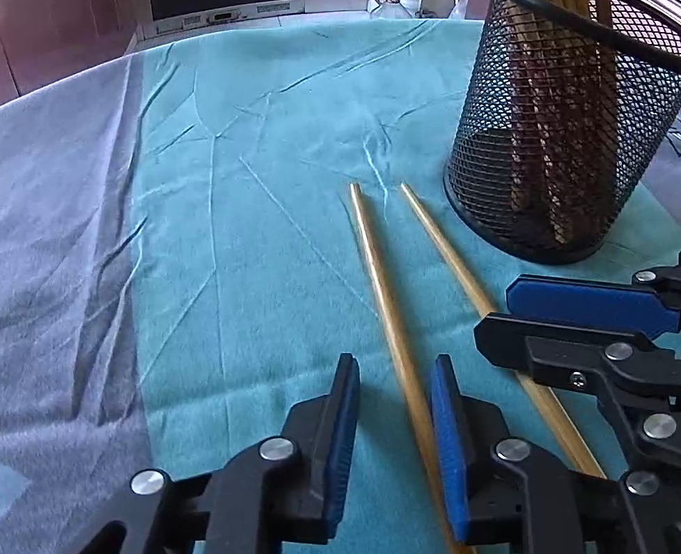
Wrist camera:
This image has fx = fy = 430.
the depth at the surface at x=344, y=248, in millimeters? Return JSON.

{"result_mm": 158}

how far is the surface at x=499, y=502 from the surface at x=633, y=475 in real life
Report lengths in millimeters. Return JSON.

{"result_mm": 27}

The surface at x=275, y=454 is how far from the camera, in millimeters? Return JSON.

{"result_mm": 80}

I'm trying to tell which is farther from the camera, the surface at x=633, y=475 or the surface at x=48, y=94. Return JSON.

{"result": "surface at x=48, y=94"}

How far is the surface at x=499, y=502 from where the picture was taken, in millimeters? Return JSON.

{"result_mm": 67}

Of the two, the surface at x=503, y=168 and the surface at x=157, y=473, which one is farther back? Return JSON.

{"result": "surface at x=503, y=168"}

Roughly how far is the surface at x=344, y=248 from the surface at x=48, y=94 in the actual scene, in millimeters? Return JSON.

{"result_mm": 227}

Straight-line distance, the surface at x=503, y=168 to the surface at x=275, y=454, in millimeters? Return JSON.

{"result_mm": 118}

